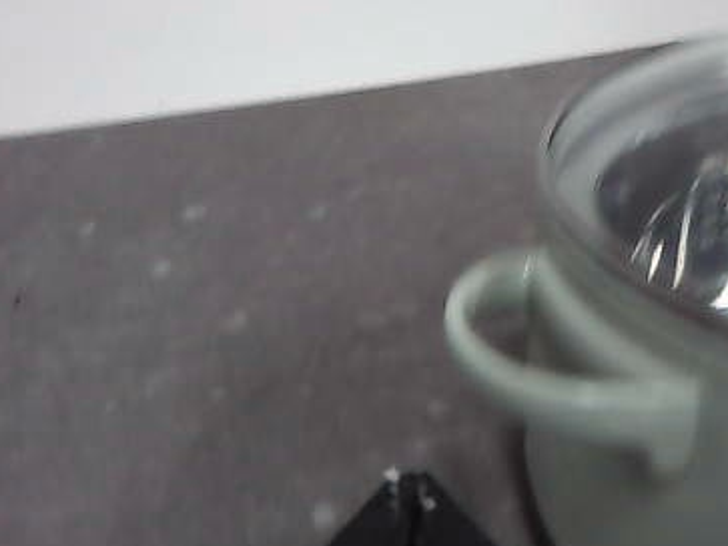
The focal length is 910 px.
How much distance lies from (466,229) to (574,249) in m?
0.302

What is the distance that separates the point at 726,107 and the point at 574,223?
0.136 metres

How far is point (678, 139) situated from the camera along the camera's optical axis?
322 mm

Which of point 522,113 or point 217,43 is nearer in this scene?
point 522,113

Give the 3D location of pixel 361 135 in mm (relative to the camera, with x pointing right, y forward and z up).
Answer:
(-1, 676, 101)

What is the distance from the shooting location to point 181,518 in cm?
34.9

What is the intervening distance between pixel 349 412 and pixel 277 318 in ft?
0.298

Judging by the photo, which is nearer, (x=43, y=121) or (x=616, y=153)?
(x=616, y=153)

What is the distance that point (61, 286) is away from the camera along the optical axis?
0.523m

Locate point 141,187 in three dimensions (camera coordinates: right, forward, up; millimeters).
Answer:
(-151, 633, 58)

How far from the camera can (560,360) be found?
0.758 feet

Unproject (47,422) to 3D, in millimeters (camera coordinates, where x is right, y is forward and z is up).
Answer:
(-141, 413, -67)

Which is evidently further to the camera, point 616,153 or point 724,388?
point 616,153

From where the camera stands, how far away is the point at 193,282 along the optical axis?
0.511 metres

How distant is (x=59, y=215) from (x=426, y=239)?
248 millimetres

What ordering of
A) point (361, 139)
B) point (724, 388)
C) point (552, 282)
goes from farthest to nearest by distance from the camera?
point (361, 139) > point (552, 282) > point (724, 388)

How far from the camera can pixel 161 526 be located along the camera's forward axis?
34.6 centimetres

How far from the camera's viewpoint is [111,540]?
0.343 metres

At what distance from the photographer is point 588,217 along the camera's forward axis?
0.756 feet

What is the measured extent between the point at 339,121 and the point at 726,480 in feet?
1.801

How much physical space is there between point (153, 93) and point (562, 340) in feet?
1.946

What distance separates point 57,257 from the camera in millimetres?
554

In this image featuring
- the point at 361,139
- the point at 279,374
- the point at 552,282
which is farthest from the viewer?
the point at 361,139
